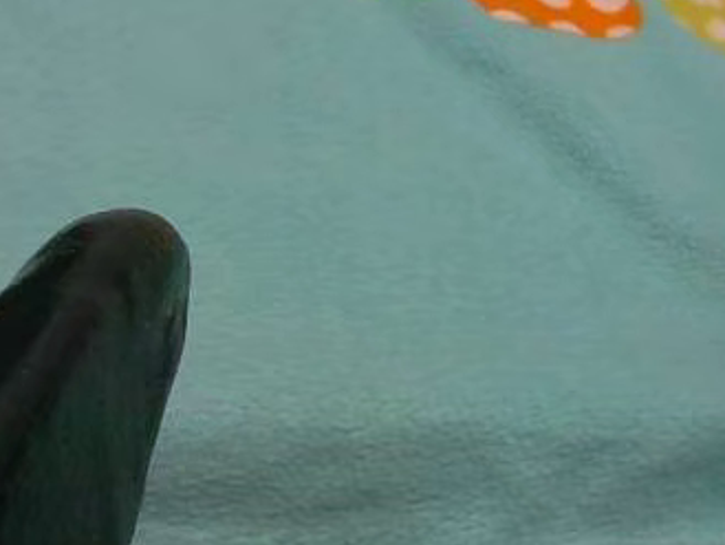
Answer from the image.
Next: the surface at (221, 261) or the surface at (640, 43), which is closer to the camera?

The surface at (221, 261).

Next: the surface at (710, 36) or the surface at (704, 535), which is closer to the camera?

The surface at (704, 535).

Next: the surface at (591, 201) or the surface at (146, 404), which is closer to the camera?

The surface at (146, 404).

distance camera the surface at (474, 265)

~0.275 metres.

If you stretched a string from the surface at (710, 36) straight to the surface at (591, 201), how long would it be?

~0.156 metres.

